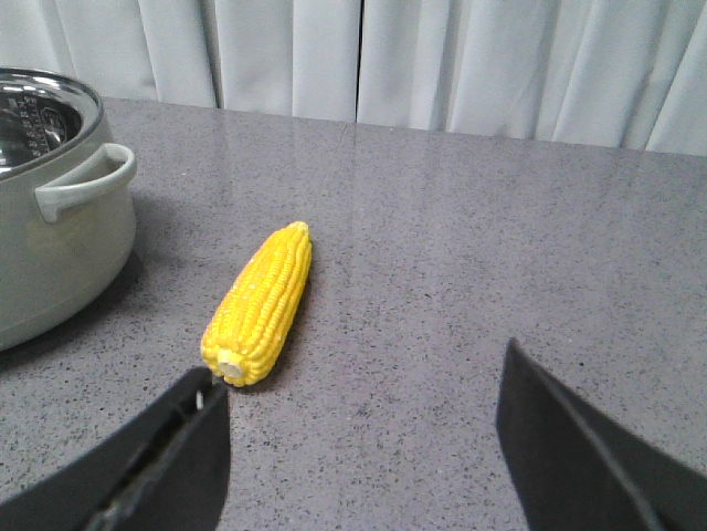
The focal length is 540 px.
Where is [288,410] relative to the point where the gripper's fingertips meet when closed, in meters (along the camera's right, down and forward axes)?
(-0.043, 0.071, 0.238)

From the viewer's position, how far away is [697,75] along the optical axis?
2.150 ft

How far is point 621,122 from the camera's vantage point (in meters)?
0.705

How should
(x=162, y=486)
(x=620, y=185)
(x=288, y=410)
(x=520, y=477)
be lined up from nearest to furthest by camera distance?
(x=162, y=486) → (x=520, y=477) → (x=288, y=410) → (x=620, y=185)

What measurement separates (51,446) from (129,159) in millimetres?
182

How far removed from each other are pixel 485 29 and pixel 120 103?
503 millimetres

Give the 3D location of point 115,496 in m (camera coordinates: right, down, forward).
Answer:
(-0.030, 0.031, 0.070)

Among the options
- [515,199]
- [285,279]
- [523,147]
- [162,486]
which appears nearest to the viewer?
[162,486]

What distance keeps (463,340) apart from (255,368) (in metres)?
0.161

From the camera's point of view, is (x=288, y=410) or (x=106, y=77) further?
(x=106, y=77)

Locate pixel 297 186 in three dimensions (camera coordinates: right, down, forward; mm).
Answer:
(-58, -73, 603)

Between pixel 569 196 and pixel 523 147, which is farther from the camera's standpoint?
pixel 523 147

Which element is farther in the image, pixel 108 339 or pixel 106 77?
pixel 106 77

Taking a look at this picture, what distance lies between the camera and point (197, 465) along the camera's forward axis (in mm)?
97

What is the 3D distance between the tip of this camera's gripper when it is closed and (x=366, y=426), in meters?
0.243

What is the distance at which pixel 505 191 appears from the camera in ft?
2.011

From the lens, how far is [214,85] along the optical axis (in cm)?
77.6

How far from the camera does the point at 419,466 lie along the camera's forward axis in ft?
1.069

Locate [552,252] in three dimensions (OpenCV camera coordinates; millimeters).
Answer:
(192, 0, 518)

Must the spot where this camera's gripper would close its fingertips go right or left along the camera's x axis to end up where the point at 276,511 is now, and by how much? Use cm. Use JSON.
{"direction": "left", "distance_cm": 4.3}

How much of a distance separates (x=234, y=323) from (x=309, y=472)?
102 millimetres

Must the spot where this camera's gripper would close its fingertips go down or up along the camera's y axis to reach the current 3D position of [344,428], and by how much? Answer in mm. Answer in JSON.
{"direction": "down", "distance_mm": 79}

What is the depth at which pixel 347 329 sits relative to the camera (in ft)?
1.377

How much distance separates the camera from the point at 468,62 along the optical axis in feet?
2.243

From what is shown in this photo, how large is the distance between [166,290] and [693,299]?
446 millimetres

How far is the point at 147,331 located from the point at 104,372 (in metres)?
0.044

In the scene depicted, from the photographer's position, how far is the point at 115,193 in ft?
1.312
